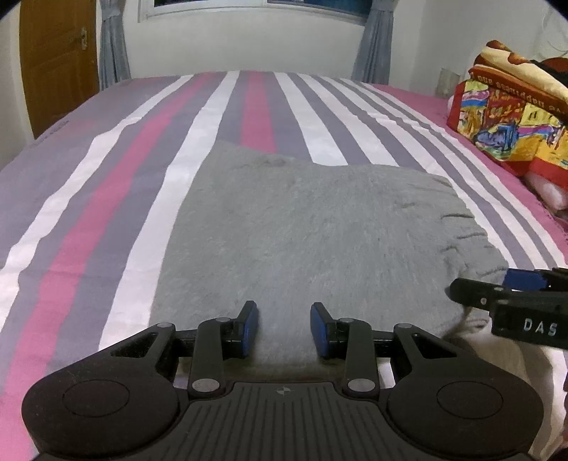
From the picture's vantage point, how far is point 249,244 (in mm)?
193

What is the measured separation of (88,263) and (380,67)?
218.5 cm

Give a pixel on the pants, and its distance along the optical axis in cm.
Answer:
(305, 233), 20.5 cm

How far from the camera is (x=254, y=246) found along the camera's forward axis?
0.633ft

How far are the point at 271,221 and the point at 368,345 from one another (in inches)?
5.77

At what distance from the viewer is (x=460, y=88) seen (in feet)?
2.376

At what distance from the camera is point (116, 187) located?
0.998ft

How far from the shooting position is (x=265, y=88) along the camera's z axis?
76.0 cm

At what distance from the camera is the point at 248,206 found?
0.224 meters

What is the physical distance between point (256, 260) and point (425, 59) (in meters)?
2.334

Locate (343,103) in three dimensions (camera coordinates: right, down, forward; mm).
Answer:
(172, -430, 691)

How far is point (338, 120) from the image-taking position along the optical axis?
564 millimetres

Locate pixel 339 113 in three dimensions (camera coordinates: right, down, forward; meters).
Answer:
(0.138, -0.343, 0.602)

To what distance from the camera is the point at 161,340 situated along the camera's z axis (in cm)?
8.2

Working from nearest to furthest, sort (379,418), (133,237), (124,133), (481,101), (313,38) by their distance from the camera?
(379,418)
(133,237)
(124,133)
(481,101)
(313,38)

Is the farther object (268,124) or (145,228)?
(268,124)

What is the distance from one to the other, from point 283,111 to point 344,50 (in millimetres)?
1642

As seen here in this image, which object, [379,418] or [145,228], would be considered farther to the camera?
[145,228]
